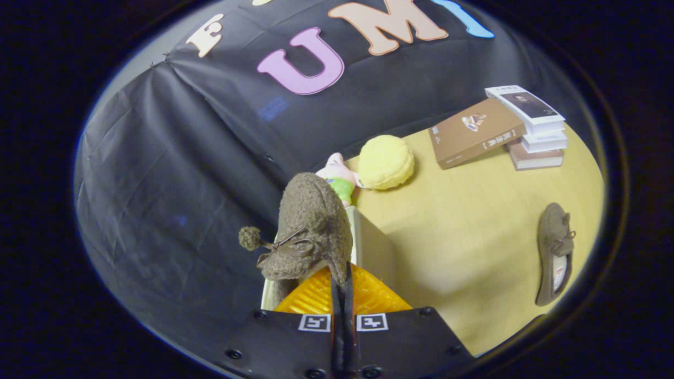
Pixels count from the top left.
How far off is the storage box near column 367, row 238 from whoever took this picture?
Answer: 26.0 centimetres
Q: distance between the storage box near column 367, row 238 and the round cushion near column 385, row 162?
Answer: 25.4 centimetres
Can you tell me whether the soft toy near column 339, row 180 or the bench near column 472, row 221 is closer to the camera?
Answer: the bench
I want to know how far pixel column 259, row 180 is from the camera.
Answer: 84.8 centimetres
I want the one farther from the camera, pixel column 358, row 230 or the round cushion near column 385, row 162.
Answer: the round cushion near column 385, row 162
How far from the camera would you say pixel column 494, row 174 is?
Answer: 31.2 centimetres
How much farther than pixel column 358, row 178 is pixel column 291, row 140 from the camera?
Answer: 25.9 centimetres
